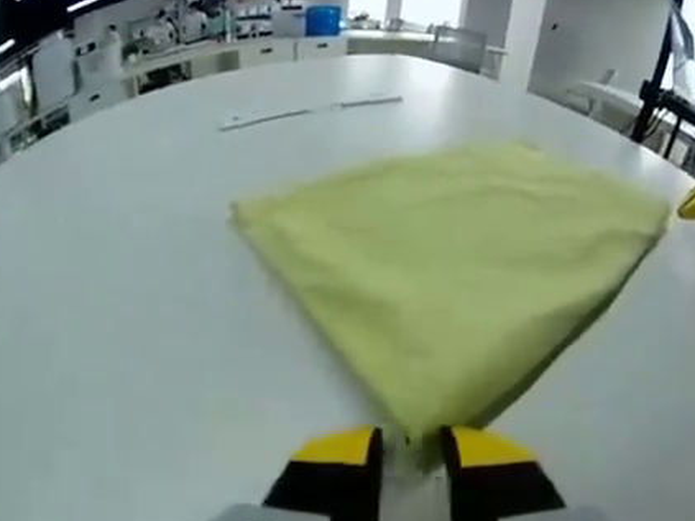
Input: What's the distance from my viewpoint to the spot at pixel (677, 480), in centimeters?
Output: 8.0 centimeters.
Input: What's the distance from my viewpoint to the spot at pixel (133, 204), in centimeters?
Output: 28.1 centimeters.
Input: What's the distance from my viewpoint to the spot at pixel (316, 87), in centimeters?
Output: 61.3 centimeters.
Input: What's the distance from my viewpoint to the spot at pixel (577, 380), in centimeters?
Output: 13.6 centimeters.
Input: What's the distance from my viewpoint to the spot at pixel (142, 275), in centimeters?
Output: 20.3 centimeters.
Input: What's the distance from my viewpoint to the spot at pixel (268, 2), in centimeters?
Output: 416.9 centimeters.
